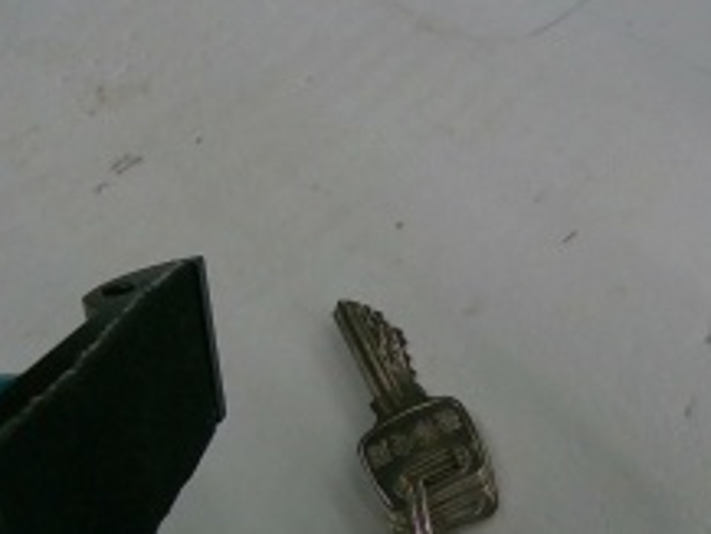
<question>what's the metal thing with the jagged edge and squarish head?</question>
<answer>a metal key</answer>
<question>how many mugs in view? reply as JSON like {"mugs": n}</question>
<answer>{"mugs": 0}</answer>
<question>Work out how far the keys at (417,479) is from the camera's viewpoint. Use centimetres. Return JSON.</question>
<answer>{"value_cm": 14.3}</answer>
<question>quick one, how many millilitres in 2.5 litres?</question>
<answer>2.5 litres is 2500 millilitres.</answer>
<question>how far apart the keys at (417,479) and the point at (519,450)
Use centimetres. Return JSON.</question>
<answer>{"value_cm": 2.4}</answer>
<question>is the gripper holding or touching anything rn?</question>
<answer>No, the gripper isn't holding or touching any object.</answer>
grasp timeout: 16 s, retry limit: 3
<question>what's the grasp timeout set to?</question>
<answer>The grasp timeout is 16 s.</answer>
